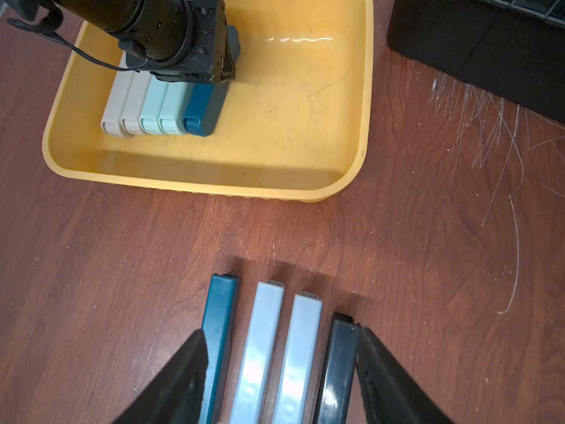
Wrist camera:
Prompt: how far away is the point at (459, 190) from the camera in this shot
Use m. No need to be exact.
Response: 0.26 m

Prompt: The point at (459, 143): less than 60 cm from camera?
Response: Yes

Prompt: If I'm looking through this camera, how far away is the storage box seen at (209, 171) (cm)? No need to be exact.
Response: 30 cm

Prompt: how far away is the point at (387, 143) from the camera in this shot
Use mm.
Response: 282 mm

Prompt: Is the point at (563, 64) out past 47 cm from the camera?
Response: No

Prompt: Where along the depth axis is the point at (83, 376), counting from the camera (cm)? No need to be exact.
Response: 27 cm

